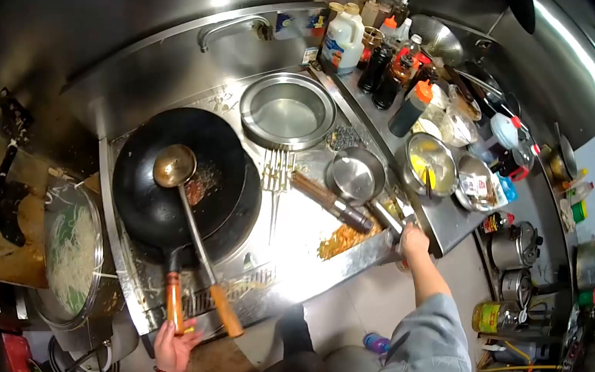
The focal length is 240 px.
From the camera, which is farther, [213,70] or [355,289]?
[355,289]

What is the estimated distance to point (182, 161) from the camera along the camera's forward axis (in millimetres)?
611

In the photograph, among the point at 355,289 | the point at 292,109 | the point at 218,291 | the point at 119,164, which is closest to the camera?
the point at 218,291

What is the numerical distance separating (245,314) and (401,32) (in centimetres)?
116.1

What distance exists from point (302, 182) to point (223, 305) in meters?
0.392

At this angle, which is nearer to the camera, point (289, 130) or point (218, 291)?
point (218, 291)

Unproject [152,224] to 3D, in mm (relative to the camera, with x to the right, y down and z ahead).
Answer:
(-353, 86, 497)

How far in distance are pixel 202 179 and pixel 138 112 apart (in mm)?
457

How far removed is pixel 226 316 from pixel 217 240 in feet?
0.670

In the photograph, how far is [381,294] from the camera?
1434mm

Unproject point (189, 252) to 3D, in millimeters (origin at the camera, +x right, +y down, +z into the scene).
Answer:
(-263, 156, 522)

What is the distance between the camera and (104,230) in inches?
21.65

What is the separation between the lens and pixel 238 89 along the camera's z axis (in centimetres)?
88.6

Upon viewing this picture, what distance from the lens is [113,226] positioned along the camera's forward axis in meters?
0.553

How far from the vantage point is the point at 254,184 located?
2.067 ft

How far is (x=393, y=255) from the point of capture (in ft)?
2.068

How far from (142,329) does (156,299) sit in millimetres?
102

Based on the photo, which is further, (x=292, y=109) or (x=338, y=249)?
(x=292, y=109)

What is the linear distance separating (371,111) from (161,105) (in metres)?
0.768

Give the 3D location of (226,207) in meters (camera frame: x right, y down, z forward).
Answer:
(-0.173, 0.052, 0.560)

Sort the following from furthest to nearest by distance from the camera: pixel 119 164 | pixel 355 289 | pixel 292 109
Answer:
pixel 355 289
pixel 292 109
pixel 119 164

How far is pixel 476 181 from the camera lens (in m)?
0.659

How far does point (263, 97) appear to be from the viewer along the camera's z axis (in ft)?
3.091
